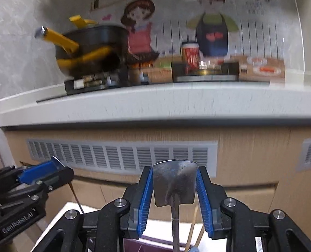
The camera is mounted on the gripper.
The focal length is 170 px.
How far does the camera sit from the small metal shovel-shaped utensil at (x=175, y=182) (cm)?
Its depth is about 11.1 cm.

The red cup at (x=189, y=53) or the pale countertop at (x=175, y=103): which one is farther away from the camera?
The red cup is farther.

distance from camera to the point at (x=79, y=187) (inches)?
Roughly 17.2 in from the viewpoint.

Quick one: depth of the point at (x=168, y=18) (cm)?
About 72.7 cm from the camera.

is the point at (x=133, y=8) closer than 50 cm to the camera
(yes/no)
No.

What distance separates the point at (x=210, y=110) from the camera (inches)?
Around 10.0 in.

